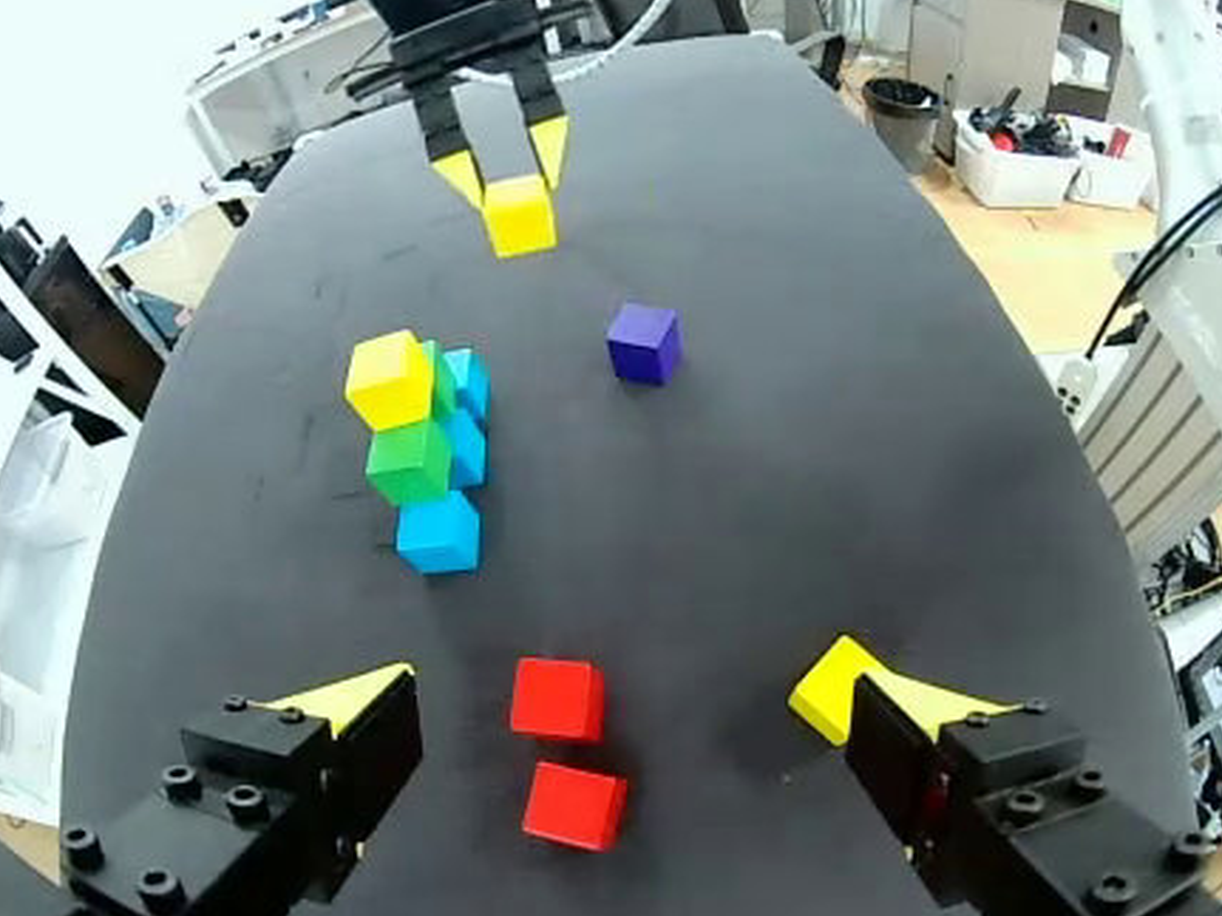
Q: If the yellow cube at pixel (392,372) were pushed straight toward the red cube at pixel (576,806), which way would it move from the camera's view, left or right?
A: Right.
Q: Taking x to grow rightward, would the offset dx = x_centre - x_object for the yellow cube at pixel (392,372) be negative or positive?
A: Positive.
Q: Suppose a pointer is wrongly resting on the purple cube at pixel (645,333) instead of the blue cube at pixel (438,531). To fix it, should it slide left or right in the picture?
A: Left.
